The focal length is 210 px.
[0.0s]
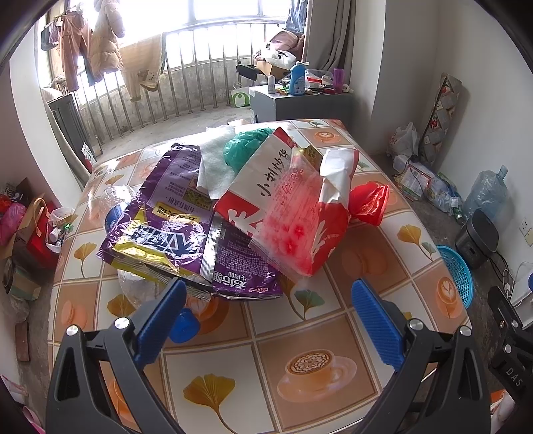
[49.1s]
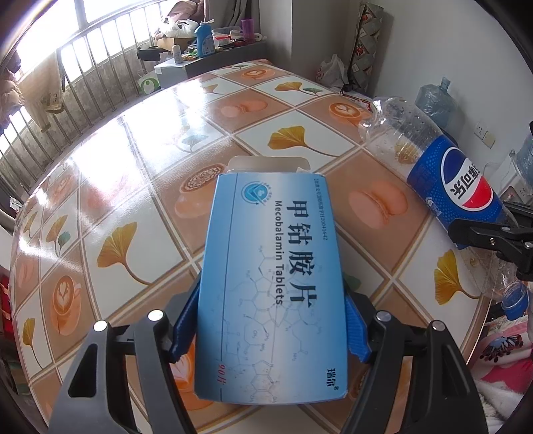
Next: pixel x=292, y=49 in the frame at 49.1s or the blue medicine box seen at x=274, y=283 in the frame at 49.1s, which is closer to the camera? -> The nearer one is the blue medicine box seen at x=274, y=283 in the frame at 49.1s.
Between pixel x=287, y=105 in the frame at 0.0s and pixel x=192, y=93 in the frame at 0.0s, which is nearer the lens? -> The nearer one is pixel x=287, y=105 in the frame at 0.0s.
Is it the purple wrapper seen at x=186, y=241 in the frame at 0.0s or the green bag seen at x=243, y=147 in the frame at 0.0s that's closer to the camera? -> The purple wrapper, by the look of it.
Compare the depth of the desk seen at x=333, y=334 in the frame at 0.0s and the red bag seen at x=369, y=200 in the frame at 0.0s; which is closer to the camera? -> The desk.
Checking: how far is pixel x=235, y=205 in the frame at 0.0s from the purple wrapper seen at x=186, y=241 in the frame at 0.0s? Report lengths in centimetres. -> The distance is about 5.9 cm.
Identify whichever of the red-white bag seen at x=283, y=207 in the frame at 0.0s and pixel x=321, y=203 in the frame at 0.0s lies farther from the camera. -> The red-white bag seen at x=283, y=207 in the frame at 0.0s is further away.
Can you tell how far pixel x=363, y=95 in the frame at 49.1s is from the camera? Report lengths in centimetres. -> Pixel x=363, y=95 in the frame at 49.1s sits about 104.9 cm away.
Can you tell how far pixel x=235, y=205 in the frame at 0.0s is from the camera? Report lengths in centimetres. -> Around 20.1 cm.
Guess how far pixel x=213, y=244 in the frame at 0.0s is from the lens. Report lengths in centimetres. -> Pixel x=213, y=244 in the frame at 0.0s sits about 19.3 cm away.
